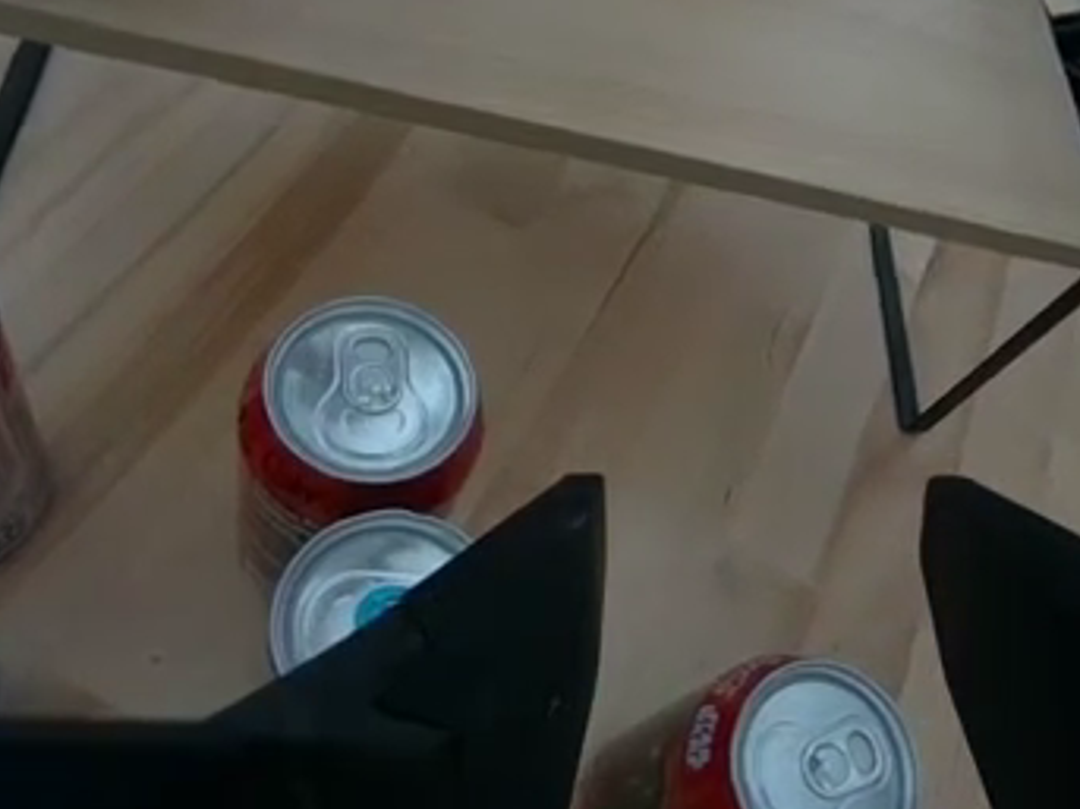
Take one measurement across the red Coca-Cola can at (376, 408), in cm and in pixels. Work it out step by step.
True size ≈ 6.4 cm
Edges: (241, 467), (469, 368)
Size in the image = √((469 − 241)² + (467 − 368)²) = 249 px
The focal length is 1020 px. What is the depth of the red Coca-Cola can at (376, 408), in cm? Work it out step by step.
Depth = focal length × true size ÷ size in the image = 1020 × 6.4 ÷ 249 = 26.2 cm
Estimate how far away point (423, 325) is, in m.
0.281
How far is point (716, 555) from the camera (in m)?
0.416
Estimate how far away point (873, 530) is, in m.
0.450
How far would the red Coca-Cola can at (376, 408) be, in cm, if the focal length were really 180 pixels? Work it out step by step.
Depth = focal length × true size ÷ size in the image = 180 × 6.4 ÷ 249 = 4.6 cm
